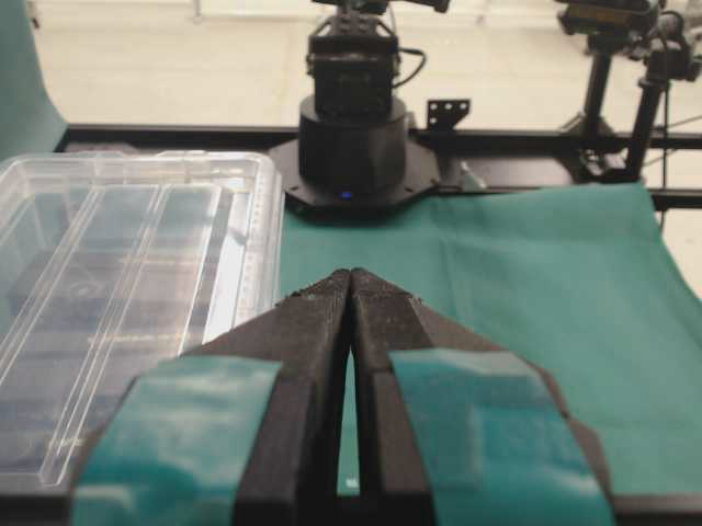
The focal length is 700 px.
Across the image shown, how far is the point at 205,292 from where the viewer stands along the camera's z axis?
443mm

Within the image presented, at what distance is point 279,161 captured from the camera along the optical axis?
829mm

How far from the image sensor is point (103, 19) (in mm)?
3766

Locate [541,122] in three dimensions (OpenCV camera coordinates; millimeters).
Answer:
(743, -499, 2554)

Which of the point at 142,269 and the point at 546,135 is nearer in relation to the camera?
the point at 142,269

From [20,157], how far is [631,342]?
504 millimetres

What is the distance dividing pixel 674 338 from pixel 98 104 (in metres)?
2.544

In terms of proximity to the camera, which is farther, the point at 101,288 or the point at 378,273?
the point at 378,273

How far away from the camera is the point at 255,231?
0.425 metres

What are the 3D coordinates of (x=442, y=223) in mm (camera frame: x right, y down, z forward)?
(114, -39, 762)

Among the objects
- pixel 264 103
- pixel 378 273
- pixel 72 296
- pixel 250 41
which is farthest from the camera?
pixel 250 41

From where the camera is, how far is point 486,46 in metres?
3.344

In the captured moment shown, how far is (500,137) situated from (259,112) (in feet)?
6.296

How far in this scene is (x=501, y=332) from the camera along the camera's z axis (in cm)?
60.3

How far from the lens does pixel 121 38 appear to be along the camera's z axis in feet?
11.400

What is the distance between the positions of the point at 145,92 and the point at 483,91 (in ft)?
4.507

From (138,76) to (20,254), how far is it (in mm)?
2751

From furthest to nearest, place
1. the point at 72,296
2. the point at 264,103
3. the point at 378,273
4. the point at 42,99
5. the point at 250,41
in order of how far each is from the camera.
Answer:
the point at 250,41 → the point at 264,103 → the point at 42,99 → the point at 378,273 → the point at 72,296

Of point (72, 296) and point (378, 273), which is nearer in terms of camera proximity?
point (72, 296)

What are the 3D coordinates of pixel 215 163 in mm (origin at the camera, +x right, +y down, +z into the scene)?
(-86, -66, 486)

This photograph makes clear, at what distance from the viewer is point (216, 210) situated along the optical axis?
0.500 meters

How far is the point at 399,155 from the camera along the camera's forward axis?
2.580ft

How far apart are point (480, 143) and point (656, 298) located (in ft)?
1.140
